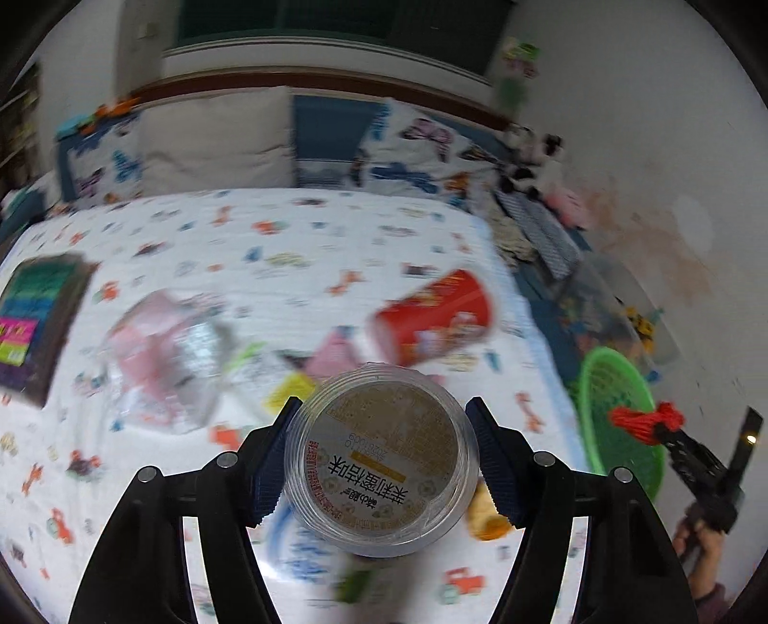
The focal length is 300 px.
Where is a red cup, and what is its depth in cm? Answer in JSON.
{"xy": [446, 315], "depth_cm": 25.8}
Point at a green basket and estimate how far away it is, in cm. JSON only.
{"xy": [609, 380], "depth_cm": 41.0}
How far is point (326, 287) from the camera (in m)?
0.330
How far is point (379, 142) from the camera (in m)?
0.937
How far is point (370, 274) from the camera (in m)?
0.359
